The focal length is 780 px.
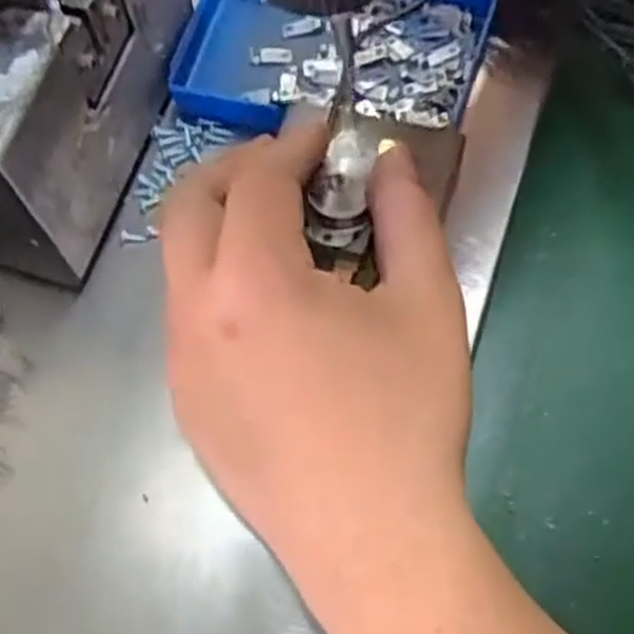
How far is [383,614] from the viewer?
0.198m

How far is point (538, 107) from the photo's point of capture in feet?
1.099

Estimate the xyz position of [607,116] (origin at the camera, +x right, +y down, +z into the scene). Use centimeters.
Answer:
(11.5, -7.5, 33.7)

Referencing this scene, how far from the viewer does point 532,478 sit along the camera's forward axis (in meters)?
0.281

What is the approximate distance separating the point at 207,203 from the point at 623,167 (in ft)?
0.577

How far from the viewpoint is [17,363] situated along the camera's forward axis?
29.4cm

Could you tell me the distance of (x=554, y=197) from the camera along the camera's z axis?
0.329 m

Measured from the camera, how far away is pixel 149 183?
1.048ft

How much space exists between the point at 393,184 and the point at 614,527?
14.4 centimetres

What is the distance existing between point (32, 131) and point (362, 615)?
17.6cm

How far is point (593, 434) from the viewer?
0.943ft

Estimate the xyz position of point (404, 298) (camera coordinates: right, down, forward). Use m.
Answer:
(0.025, -0.003, 0.232)

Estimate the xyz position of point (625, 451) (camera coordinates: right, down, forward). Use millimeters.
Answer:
(111, 51, 285)

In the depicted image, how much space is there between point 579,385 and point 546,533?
0.057 m

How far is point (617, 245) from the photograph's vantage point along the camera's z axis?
12.59 inches

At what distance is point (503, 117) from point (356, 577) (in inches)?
8.39

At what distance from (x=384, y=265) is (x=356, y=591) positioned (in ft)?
0.319

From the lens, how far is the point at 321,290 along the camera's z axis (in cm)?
21.9
